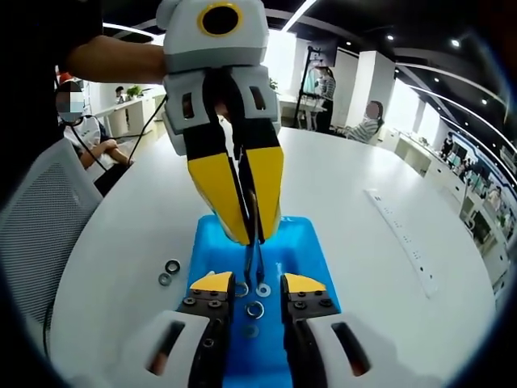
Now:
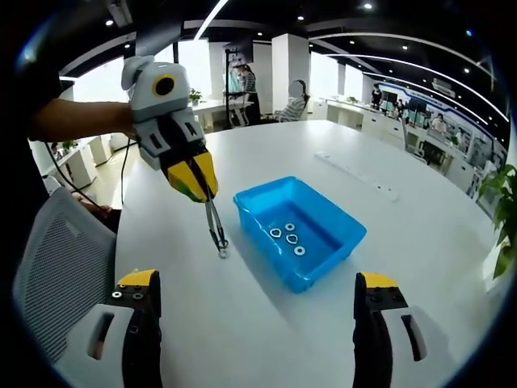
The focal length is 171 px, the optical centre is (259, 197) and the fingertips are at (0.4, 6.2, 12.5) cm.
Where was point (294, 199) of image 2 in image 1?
[297, 248]
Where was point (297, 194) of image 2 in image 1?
[301, 244]
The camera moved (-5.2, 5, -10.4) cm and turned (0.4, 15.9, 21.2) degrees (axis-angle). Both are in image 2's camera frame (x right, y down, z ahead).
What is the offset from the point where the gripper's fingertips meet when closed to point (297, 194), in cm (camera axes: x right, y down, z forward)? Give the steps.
In image 1: (301, 244)
Lens distortion: small
With the camera's turn undone = (301, 244) rotated by (-0.4, -15.9, -21.2) degrees = (268, 234)
Disparity in y = 234 − 194 = 40 px
Pixels from centre = 234 − 197 = 37 px
Depth = (focal length × move down − pixels from centre × move ahead) / disparity = (171 × 5 − 37 × (-10.4)) / 40 = (855 − (-384.8)) / 40 = 1239.8 / 40 = 31.0 cm
Right of the camera ≈ 7.1 cm
Down from the camera ≈ -0.6 cm
Offset = (right, down, depth) − fingertips = (7.1, -0.6, 31.0) − (0.4, 6.2, 12.5) = (6.7, -6.8, 18.5) cm
If I closed now, would that point be between the fingertips? no
